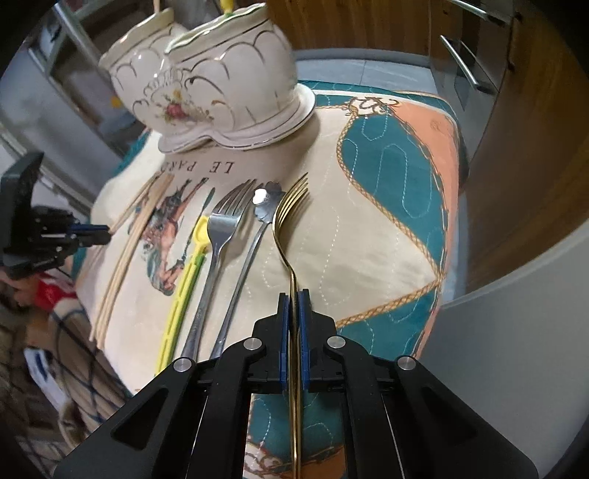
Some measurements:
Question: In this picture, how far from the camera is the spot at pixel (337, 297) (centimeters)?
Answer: approximately 12.4 centimeters

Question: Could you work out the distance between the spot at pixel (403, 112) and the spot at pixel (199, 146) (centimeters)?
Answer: approximately 21.1 centimeters

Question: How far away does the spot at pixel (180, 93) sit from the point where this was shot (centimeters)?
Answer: approximately 12.8 centimeters

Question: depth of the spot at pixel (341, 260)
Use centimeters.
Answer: approximately 13.2 centimeters

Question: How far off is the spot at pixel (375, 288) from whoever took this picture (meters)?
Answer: approximately 0.120 meters

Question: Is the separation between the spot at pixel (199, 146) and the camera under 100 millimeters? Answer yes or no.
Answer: no

